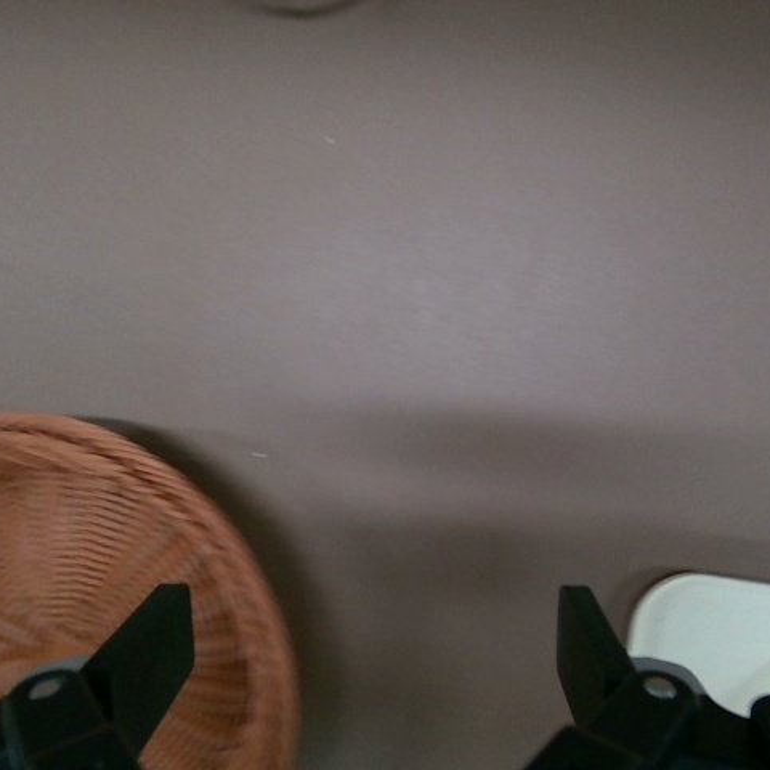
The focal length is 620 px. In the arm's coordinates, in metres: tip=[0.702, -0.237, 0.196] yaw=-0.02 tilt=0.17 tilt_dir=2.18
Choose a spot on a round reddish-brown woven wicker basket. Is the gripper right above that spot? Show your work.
Round reddish-brown woven wicker basket: pixel (21, 560)
Spot straight below the gripper: (436, 475)
Error right in the image ≈ -0.246 m
Error up in the image ≈ -0.051 m
Image right, in the arm's axes = (cos(yaw), sin(yaw)) = (cos(-0.02), sin(-0.02)) = (1.000, -0.020)
Image up, in the arm's axes = (-sin(yaw), cos(yaw)) = (0.020, 1.000)
Move = error right × image right + error up × image up = -0.246 × (1.000, -0.020) + (-0.051) × (0.020, 1.000) = (-0.247, -0.046) m
Goal = tip + move = (0.702, -0.237) + (-0.247, -0.046) = (0.455, -0.283) m
Length of the move = √((-0.247)² + (-0.046)²) = 0.251 m
Lined up (within 0.02 m)? 0.251 ≥ 0.02, so no
